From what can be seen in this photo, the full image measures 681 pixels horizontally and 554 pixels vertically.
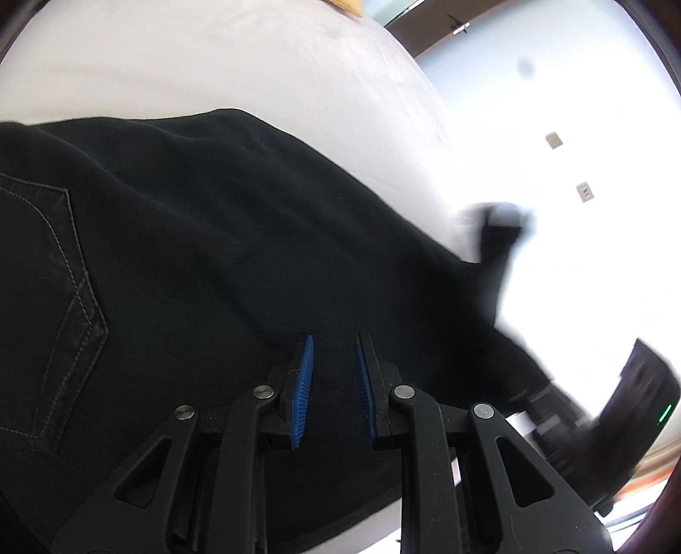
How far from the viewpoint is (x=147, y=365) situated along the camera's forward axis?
0.352 feet

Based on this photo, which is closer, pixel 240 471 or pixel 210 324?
pixel 240 471

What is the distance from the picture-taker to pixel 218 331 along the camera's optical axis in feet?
0.428

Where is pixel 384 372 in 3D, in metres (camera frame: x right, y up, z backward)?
(0.018, -0.033, -0.091)

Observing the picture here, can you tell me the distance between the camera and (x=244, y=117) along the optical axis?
0.187 metres

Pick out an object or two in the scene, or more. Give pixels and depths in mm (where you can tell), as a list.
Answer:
- bed (213, 68)
- black pants (192, 239): 133 mm
- stitched back pocket (47, 298)

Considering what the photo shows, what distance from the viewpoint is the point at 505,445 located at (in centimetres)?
5.2

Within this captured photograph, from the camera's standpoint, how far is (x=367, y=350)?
105mm

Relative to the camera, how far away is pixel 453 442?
0.065m

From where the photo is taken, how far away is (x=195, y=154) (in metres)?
0.147

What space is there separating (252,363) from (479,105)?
1.988m

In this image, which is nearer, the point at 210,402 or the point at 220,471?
the point at 220,471

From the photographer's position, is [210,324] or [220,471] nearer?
[220,471]

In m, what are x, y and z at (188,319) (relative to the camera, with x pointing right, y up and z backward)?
(-0.078, -0.021, -0.125)

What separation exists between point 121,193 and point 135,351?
9.0cm

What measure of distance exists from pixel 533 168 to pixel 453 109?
0.746 metres

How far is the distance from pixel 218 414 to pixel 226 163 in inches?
6.11

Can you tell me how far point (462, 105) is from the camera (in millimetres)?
1406
